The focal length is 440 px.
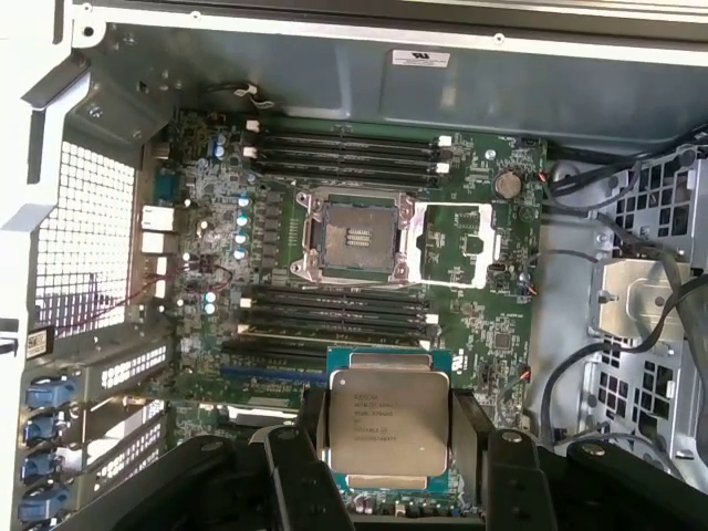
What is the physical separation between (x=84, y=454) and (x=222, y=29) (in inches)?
9.53

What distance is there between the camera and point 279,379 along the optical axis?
0.341 m

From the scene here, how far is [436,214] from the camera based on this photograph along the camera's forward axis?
0.347m

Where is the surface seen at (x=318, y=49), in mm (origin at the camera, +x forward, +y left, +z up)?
(220, 19, 112)

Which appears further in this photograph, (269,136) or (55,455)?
(269,136)

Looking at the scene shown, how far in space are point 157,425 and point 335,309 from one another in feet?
0.544

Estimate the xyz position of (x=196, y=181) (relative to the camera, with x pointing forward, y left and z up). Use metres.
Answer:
(0.348, 0.127, 0.071)

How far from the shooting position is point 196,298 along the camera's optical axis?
0.349 metres

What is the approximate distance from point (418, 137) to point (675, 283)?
200 millimetres

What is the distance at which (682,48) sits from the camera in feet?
0.646

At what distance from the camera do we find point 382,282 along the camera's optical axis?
346 mm

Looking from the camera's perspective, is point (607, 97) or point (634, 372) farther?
point (634, 372)

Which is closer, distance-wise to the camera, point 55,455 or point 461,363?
point 55,455

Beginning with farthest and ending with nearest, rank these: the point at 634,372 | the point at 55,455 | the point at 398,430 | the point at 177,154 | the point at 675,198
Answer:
the point at 177,154 → the point at 634,372 → the point at 675,198 → the point at 55,455 → the point at 398,430

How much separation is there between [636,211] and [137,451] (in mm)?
407

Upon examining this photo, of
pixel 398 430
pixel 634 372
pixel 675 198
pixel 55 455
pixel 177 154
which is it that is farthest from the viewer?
pixel 177 154

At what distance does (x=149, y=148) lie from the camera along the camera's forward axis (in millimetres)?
322

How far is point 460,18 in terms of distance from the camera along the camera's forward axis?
195 mm

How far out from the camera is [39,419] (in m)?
0.233

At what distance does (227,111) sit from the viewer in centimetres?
34.5

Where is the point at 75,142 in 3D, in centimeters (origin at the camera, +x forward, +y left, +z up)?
(24.6, 15.9, 7.3)

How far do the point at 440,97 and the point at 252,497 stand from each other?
264mm

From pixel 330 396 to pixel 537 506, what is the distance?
89mm
